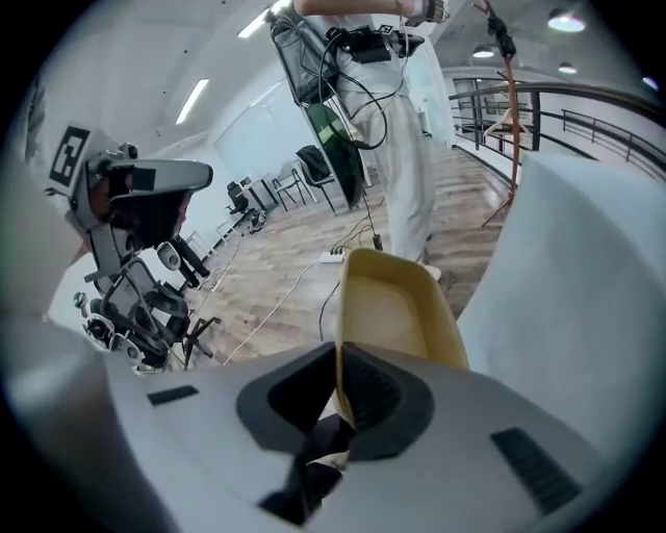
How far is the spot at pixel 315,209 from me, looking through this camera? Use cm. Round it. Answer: 220 cm, roughly.
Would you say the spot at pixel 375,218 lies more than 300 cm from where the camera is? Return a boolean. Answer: False
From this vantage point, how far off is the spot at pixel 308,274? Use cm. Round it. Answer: Its depth is about 128 cm.
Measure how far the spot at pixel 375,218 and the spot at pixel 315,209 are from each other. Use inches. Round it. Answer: They're about 43 in apart.
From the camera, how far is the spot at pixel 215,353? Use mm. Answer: Close to 1078 mm.
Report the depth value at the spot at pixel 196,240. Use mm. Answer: The spot at pixel 196,240 sits about 2909 mm away.
